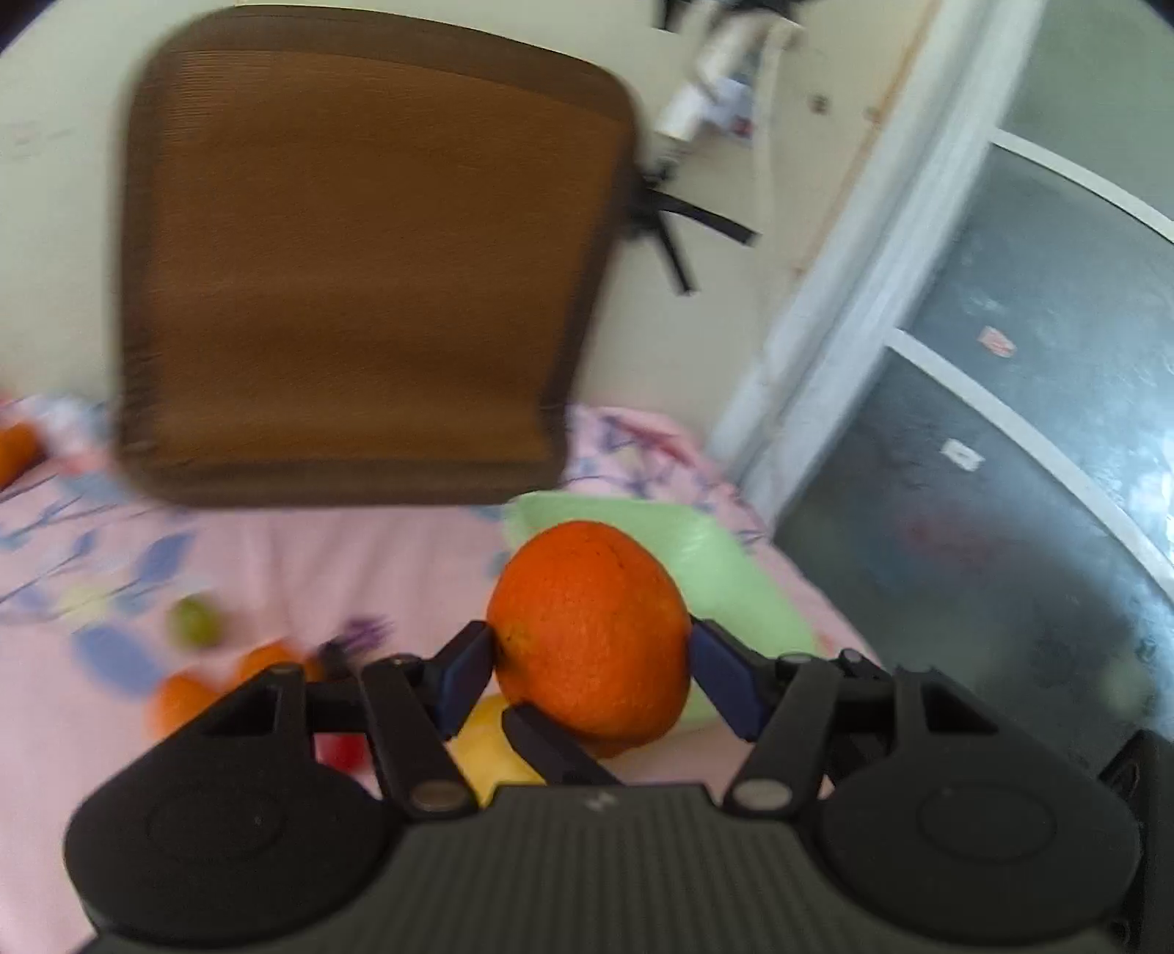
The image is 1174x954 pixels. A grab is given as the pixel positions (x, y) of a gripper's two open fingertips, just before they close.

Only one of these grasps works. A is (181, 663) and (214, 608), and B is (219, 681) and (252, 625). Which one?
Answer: A

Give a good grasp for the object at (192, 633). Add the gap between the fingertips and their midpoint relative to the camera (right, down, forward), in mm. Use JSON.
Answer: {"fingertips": [[147, 612], [255, 658]], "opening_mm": 64, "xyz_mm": [-189, 61, 200]}

